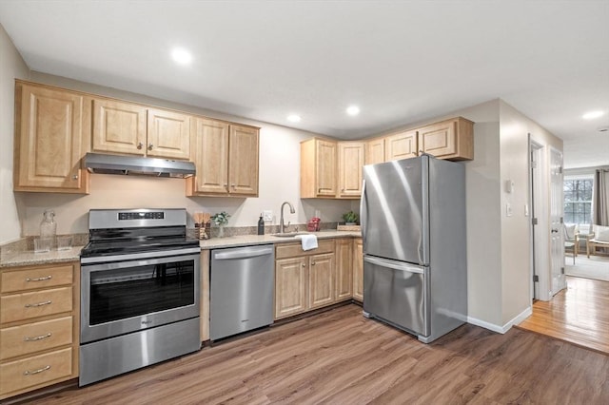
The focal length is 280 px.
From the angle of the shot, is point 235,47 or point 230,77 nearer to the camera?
point 235,47

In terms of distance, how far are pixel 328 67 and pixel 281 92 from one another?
663mm

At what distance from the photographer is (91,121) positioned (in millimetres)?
2385

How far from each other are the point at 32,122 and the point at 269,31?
1986 millimetres

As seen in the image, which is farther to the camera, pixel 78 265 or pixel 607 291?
pixel 607 291

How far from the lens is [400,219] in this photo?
2914 mm

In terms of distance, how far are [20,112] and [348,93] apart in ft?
9.13

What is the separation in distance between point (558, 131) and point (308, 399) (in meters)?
4.92

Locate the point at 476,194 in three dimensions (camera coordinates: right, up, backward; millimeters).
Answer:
(1916, 90, -3078)

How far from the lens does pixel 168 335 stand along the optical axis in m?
2.35

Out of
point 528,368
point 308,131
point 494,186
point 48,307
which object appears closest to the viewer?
point 48,307

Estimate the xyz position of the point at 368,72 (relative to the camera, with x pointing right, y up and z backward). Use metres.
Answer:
(0.57, 1.14, -2.43)

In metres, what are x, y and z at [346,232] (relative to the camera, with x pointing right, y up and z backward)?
(0.60, -0.42, -3.89)

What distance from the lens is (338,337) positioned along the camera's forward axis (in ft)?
9.23

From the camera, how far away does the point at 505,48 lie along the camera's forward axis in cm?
203

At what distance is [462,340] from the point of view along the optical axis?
273 centimetres

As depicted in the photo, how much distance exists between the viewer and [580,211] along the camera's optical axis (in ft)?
26.5

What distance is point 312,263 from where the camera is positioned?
331 centimetres

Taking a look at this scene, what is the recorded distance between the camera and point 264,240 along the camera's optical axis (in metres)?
3.03

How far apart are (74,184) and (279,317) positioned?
2.29m

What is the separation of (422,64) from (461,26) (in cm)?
49

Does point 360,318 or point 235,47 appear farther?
point 360,318

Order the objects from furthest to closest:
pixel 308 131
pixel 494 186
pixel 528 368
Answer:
pixel 308 131 > pixel 494 186 > pixel 528 368
